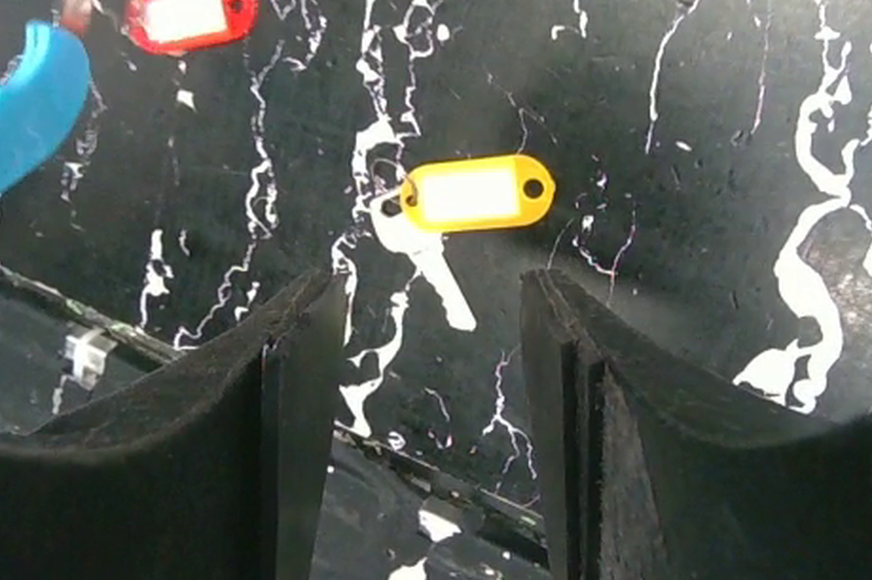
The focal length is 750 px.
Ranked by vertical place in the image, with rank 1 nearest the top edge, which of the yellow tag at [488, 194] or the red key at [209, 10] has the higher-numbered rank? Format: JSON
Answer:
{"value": "the yellow tag"}
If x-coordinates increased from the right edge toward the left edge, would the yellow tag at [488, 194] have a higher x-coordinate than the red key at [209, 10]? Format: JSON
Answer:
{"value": "no"}
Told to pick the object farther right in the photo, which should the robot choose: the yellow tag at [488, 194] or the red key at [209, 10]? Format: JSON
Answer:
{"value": "the yellow tag"}
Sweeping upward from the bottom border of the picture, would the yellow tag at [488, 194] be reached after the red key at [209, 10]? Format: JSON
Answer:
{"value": "no"}
